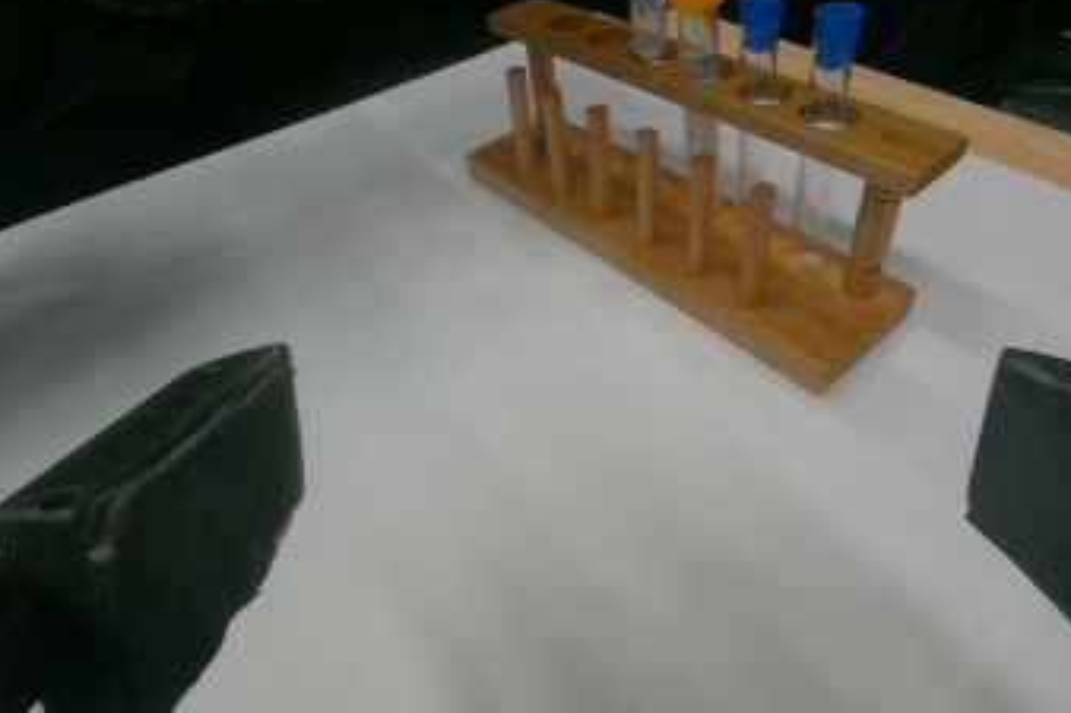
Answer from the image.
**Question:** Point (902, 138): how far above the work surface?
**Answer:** around 3.4 inches

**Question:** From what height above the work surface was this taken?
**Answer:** around 8.5 inches

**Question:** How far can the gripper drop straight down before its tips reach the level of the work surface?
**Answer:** around 5.2 inches

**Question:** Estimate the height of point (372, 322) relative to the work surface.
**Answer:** around 0.0 inches

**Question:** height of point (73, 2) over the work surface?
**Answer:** around 5.5 inches

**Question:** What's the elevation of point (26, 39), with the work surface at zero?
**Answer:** around 5.3 inches

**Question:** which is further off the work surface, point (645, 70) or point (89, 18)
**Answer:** point (89, 18)

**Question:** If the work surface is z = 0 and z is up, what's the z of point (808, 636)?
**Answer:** around 0.0 inches

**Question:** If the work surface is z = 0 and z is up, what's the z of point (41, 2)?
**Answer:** around 5.6 inches

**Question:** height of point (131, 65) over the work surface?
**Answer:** around 4.4 inches

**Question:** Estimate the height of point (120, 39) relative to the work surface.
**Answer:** around 4.9 inches

